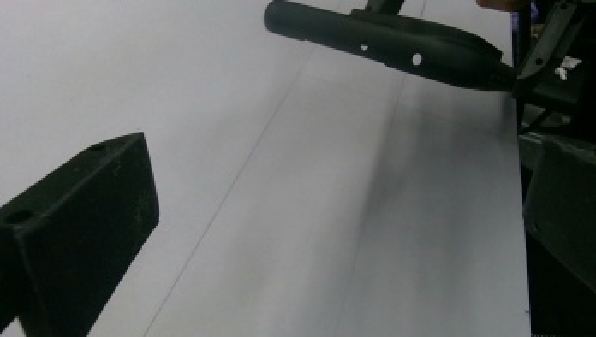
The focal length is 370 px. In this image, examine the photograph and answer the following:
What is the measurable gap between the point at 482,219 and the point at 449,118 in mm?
105

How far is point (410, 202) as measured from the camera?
10.21 inches

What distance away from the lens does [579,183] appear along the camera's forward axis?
0.235 feet

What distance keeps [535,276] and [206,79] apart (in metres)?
0.290

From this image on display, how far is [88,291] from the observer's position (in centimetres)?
6.7

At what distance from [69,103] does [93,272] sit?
267mm

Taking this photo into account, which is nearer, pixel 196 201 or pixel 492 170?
pixel 196 201

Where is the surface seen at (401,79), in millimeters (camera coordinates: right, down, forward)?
(99, -85, 351)

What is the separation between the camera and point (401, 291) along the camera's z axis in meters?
0.216

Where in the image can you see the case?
(391, 38)

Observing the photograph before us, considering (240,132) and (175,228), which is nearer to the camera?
(175,228)

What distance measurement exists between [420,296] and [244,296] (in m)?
0.103

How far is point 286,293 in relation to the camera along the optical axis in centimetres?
21.0

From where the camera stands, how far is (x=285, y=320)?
0.200 meters

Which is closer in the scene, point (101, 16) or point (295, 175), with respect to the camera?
point (295, 175)

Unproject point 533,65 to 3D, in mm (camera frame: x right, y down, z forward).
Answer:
(105, -46, 160)

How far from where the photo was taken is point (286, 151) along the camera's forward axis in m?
0.279

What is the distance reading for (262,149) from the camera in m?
0.277
